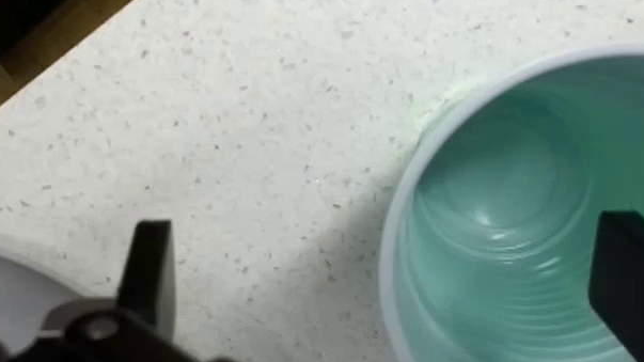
Comparing how far the surface at (546, 251) and the surface at (101, 346) are from the camera, the farther is the surface at (546, 251).
Given the surface at (288, 97) and the surface at (437, 342), the farther one from the lens is the surface at (288, 97).
The camera sees the surface at (348, 311) at a depth of 28.5 cm.
